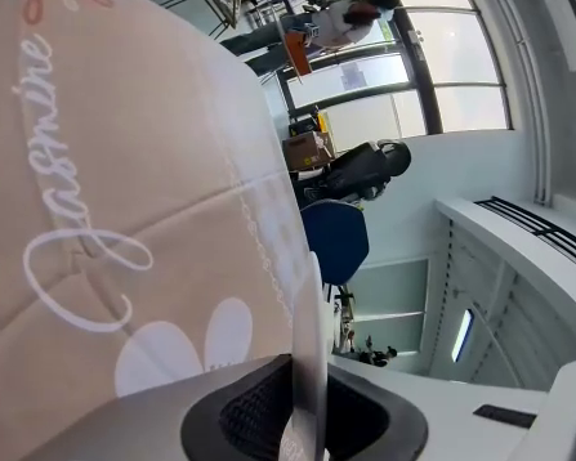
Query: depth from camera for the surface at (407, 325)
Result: 389.9 cm, roughly.
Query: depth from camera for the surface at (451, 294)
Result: 295.3 cm, roughly.
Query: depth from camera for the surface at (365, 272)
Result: 380.0 cm, roughly.
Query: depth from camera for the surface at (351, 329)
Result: 403.2 cm, roughly.
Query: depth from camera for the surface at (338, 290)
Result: 170.9 cm, roughly.
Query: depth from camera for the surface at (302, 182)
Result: 114.7 cm, roughly.
